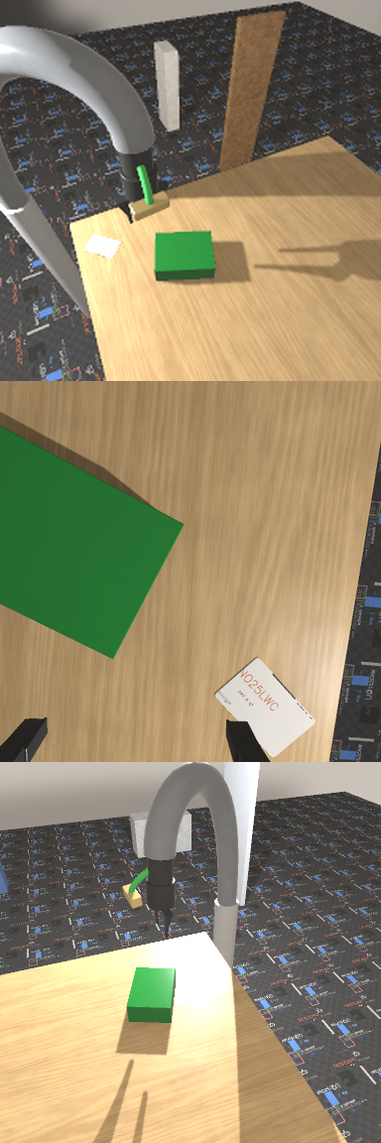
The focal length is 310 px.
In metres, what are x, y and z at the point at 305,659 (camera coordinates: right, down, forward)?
(0.106, 0.081, 0.294)

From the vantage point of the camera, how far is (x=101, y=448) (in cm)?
25.7

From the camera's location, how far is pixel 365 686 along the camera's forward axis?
1347 mm

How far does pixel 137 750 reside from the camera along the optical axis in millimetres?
288

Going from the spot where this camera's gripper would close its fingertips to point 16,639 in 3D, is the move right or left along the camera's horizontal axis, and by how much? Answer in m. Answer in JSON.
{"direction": "left", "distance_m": 0.136}

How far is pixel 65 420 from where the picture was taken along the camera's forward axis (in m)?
0.252

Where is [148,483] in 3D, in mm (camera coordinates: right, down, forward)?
(-37, -75, 264)

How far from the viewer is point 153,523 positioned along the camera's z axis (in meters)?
0.212

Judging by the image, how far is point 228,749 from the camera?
0.296 meters

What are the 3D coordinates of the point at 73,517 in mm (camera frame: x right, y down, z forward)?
(-79, -37, 207)

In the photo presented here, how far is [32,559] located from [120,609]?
2.70 inches

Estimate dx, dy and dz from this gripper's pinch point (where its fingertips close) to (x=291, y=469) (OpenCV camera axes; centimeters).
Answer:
(10.4, -14.0, 17.1)

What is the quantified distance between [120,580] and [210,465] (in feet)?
0.423

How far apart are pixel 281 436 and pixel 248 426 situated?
0.030 metres

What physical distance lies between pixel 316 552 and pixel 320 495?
50mm

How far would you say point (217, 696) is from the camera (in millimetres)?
289

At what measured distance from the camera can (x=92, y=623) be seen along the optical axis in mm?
215

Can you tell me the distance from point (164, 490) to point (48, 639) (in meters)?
0.166

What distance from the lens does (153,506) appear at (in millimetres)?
266

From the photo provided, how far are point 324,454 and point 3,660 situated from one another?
334mm
